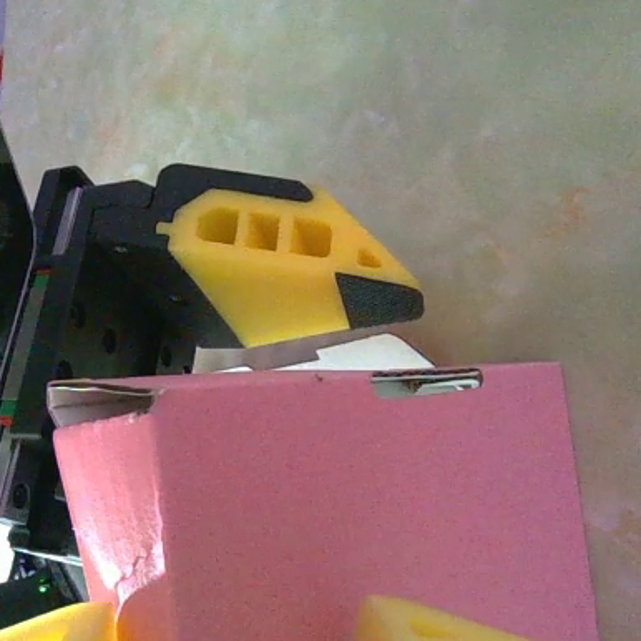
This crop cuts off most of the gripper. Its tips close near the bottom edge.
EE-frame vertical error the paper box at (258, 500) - Up by 0.9 in.
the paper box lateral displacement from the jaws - Right by 0.1 in.
